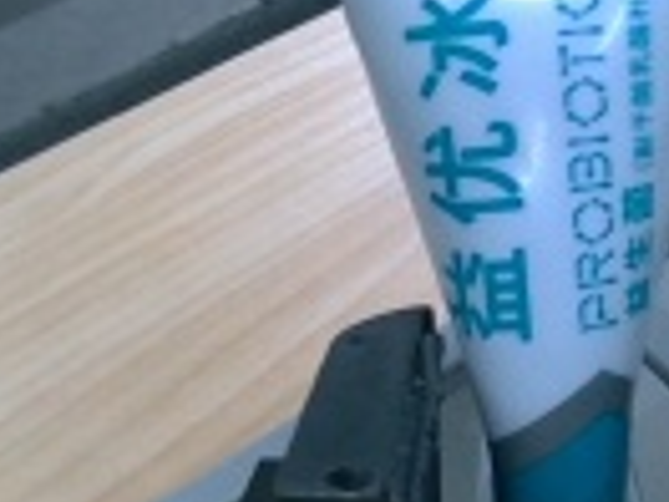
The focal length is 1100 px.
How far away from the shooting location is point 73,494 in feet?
0.85

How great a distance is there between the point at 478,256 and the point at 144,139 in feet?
0.91

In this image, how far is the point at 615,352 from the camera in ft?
0.25

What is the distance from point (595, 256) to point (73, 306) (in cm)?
24.4

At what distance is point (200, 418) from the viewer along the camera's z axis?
0.882 ft

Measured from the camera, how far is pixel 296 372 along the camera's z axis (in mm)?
273

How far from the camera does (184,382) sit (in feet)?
0.91

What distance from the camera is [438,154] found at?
7.3cm

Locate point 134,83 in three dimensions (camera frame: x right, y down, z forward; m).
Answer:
(-0.229, -0.194, 1.363)

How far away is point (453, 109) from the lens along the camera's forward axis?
0.07 meters

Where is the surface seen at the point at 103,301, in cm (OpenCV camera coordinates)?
(-5.9, 1.4, 30.0)

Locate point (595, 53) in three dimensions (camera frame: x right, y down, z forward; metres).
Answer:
(0.017, -0.013, 0.070)

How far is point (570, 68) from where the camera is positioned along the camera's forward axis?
0.07 m

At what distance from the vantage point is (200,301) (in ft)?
0.97
